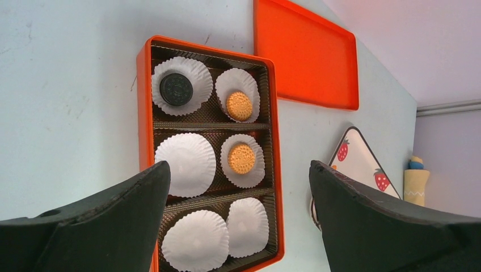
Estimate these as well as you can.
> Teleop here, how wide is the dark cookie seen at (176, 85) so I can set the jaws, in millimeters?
approximately 46 millimeters
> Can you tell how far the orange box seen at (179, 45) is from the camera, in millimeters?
approximately 315 millimeters
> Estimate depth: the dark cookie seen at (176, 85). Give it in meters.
approximately 0.342 meters
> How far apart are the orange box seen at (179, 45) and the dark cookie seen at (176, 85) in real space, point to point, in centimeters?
approximately 5.4 centimeters
